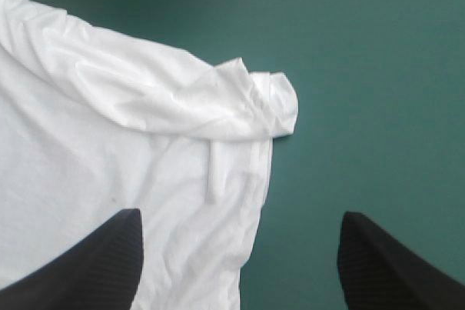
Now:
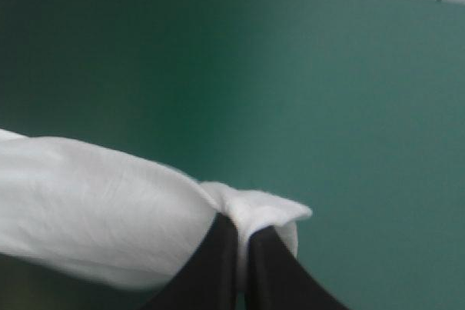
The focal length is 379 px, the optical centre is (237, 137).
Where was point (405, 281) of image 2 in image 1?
[360, 195]
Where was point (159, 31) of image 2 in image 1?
out of view
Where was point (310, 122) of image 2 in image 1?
[262, 11]
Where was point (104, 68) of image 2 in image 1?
out of view
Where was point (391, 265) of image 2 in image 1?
[346, 178]
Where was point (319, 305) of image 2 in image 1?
on the gripper
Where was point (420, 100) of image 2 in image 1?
out of view
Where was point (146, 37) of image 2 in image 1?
out of view
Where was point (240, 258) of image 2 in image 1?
on the gripper
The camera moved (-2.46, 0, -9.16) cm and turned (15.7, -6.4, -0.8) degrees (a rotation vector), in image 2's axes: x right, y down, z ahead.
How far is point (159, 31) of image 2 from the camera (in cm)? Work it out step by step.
Same point in image 1: out of view, so can't triangulate
Estimated depth ≈ 63.5 cm
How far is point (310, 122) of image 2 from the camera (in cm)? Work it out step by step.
Same point in image 1: (262, 11)
Lens distortion: small
Without the rotation = (262, 11) rotated by (-15.7, 6.4, 0.8) degrees = (304, 119)
Shift in x = 304 - 310 = -6 px, too small to triangulate
Estimated depth ≈ 53.9 cm
